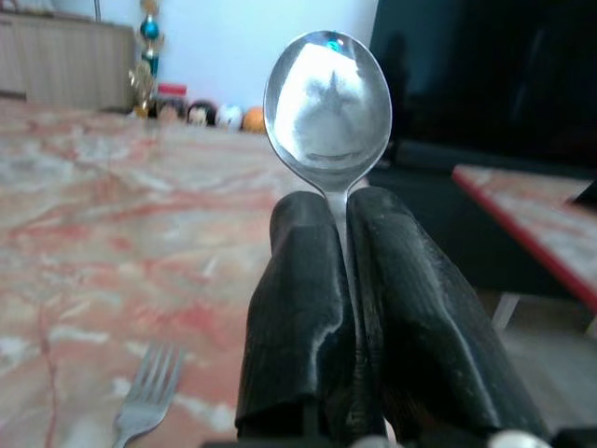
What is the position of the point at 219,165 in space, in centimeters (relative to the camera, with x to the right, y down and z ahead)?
(-11.9, -8.5, 58.1)

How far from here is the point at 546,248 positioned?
0.464 m

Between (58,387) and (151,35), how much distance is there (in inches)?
54.77

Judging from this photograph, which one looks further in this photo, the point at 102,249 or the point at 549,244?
the point at 549,244

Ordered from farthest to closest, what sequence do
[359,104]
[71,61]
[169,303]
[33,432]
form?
[71,61] → [169,303] → [33,432] → [359,104]

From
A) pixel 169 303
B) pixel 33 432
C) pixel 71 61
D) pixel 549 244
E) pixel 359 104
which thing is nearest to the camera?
pixel 359 104

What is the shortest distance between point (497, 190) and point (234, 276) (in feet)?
1.809

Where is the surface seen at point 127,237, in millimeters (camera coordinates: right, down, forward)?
(-159, 15, 354)

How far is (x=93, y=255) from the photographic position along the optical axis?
32.1 centimetres

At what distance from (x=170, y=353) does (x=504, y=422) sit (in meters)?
0.211

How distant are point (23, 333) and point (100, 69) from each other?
114.5 centimetres

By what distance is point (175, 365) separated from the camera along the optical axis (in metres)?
0.225

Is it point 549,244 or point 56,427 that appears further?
point 549,244

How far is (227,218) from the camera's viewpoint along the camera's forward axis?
16.51 inches

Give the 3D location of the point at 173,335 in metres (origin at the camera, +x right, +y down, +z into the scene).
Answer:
(-0.081, 0.075, 0.248)

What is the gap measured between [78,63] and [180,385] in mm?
1114

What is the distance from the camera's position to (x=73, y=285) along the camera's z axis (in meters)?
0.282

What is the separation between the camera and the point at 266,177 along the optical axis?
56.0 cm

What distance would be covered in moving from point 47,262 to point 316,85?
0.939 ft

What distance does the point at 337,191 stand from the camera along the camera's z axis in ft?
0.357

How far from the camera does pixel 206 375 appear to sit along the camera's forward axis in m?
0.222

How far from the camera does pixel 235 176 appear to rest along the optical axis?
0.547 meters

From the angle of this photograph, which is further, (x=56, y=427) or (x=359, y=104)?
(x=56, y=427)
